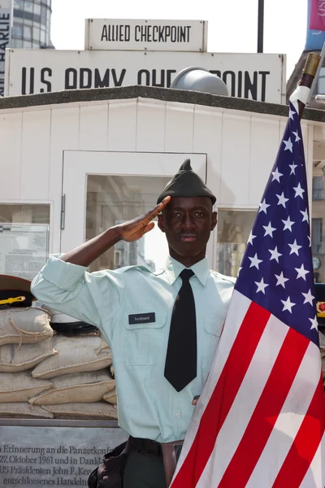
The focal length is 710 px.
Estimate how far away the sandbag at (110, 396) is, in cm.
422.3
